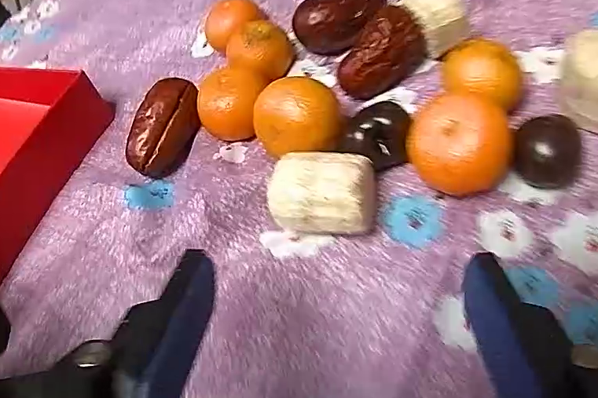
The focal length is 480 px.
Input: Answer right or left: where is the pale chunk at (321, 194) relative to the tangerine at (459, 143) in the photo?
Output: left
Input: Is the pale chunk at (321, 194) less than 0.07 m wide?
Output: yes
